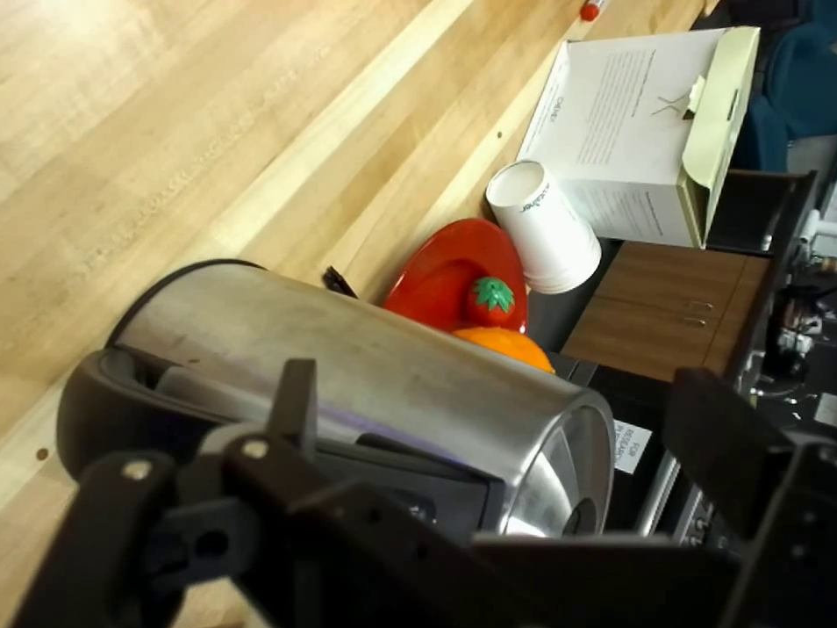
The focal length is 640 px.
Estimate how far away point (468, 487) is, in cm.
19.8
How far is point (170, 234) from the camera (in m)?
0.34
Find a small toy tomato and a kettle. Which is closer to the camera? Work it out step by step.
Small toy tomato: pixel (490, 299), depth: about 57.0 cm
Kettle: pixel (470, 433), depth: about 22.4 cm
Comparison: 22.4 < 57.0
Closer: kettle
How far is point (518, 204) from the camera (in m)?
0.56
